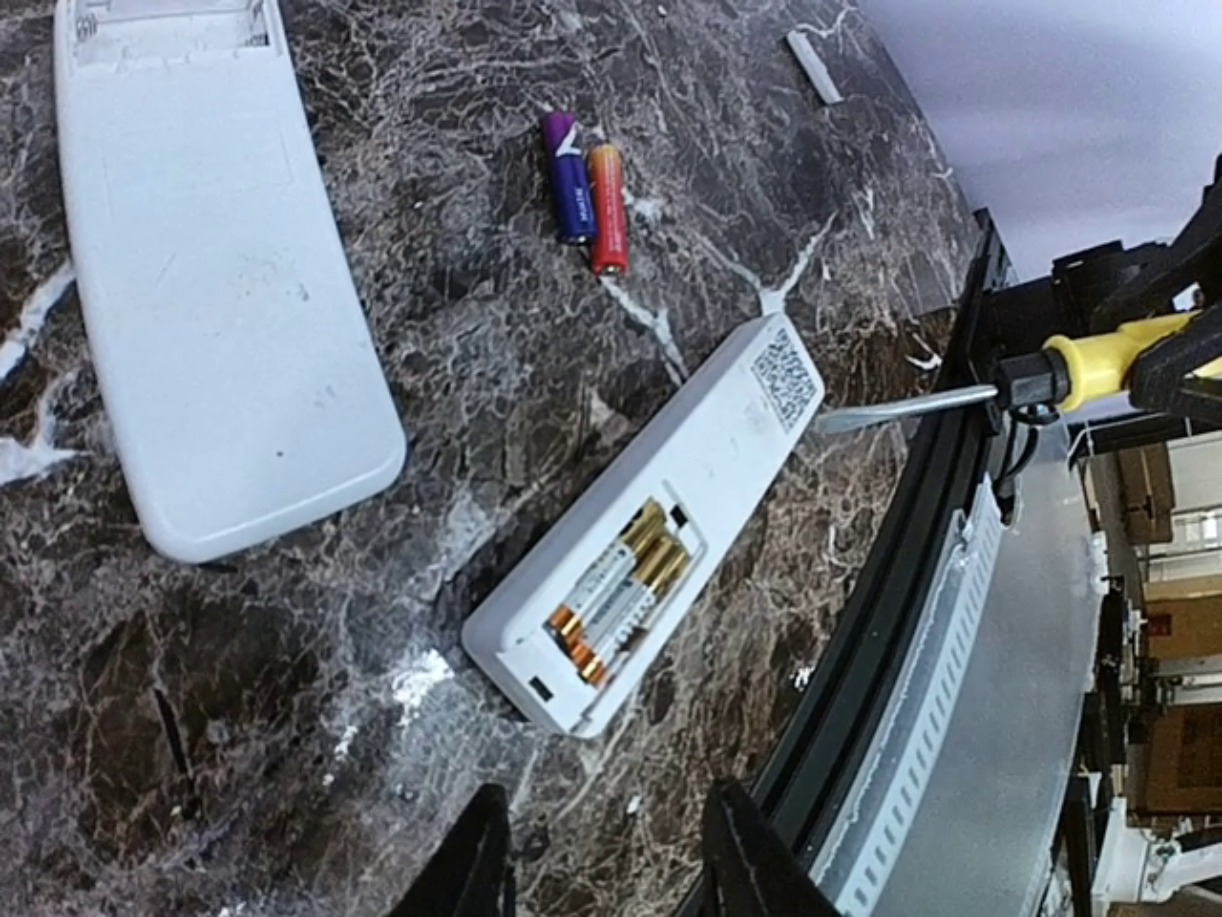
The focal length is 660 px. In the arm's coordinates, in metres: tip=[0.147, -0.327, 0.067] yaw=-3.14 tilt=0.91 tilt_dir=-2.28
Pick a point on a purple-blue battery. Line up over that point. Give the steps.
Purple-blue battery: at (566, 163)
Spot straight below the gripper: (445, 747)
Error right in the image ≈ 0.025 m
Error up in the image ≈ 0.155 m
Image right, in the arm's axes = (cos(yaw), sin(yaw)) = (cos(-3.14), sin(-3.14)) = (-1.000, -0.002)
Image up, in the arm's axes = (-sin(yaw), cos(yaw)) = (0.002, -1.000)
Move = error right × image right + error up × image up = 0.025 × (-1.000, -0.002) + 0.155 × (0.002, -1.000) = (-0.025, -0.155) m
Goal = tip + move = (0.147, -0.327) + (-0.025, -0.155) = (0.122, -0.482) m
Distance to move = √((-0.025)² + (-0.155)²) = 0.157 m
Lined up already (within 0.02 m)? 0.157 ≥ 0.02, so no
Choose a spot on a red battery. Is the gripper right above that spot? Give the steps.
Red battery: at (608, 258)
Spot straight below the gripper: (445, 747)
Error right in the image ≈ 0.040 m
Error up in the image ≈ 0.128 m
Image right, in the arm's axes = (cos(yaw), sin(yaw)) = (cos(-3.14), sin(-3.14)) = (-1.000, -0.002)
Image up, in the arm's axes = (-sin(yaw), cos(yaw)) = (0.002, -1.000)
Move = error right × image right + error up × image up = 0.040 × (-1.000, -0.002) + 0.128 × (0.002, -1.000) = (-0.040, -0.128) m
Goal = tip + move = (0.147, -0.327) + (-0.040, -0.128) = (0.107, -0.455) m
Distance to move = √((-0.040)² + (-0.128)²) = 0.134 m
Lined up (within 0.02 m)? 0.134 ≥ 0.02, so no
